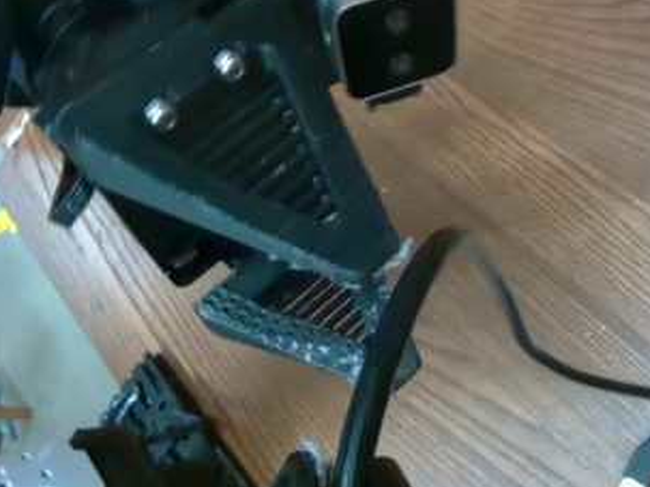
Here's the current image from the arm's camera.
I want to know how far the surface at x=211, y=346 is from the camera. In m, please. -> 0.654m
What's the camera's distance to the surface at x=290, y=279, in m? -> 0.243m
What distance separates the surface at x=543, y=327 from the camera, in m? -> 0.486m
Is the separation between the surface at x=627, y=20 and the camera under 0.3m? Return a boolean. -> false
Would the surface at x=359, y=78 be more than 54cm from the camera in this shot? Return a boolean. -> false
